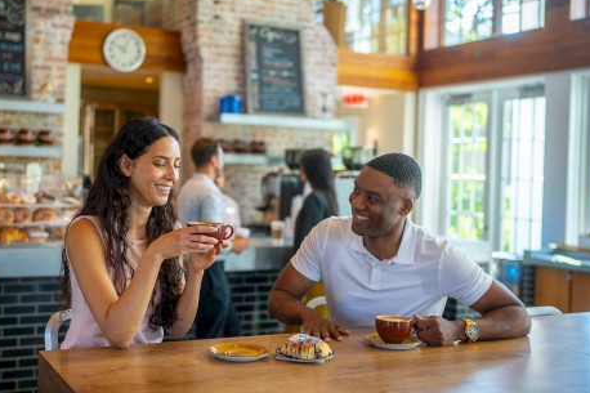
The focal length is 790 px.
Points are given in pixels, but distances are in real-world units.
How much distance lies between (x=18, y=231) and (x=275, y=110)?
4226 mm

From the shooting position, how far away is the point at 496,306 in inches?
110

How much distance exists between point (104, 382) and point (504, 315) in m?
1.41

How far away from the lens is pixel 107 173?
259cm

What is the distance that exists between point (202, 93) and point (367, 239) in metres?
5.58

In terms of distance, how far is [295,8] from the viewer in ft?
28.7

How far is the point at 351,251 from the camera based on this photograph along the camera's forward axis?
292cm

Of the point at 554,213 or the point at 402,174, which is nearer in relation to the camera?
the point at 402,174

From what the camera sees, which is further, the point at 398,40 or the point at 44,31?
the point at 398,40

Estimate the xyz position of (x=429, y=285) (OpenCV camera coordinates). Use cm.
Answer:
(49, 32, 288)

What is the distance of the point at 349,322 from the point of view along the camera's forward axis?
2.93 metres

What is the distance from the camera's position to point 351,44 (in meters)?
11.7

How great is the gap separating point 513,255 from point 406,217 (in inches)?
175

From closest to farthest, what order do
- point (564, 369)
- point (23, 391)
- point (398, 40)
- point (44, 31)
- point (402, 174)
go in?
point (564, 369)
point (402, 174)
point (23, 391)
point (44, 31)
point (398, 40)

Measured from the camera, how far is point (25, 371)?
15.0 ft

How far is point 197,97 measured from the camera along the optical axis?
27.3 ft

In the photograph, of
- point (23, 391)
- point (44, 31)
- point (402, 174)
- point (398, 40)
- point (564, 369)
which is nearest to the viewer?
point (564, 369)

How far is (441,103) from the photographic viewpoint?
1016cm

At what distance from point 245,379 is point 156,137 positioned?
90 cm

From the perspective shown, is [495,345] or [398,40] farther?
[398,40]

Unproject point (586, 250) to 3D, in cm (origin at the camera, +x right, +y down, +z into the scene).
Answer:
(246, 46, 671)

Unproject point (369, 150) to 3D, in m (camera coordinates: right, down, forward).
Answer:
(0.73, -0.46, 7.75)

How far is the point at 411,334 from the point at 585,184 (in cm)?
604
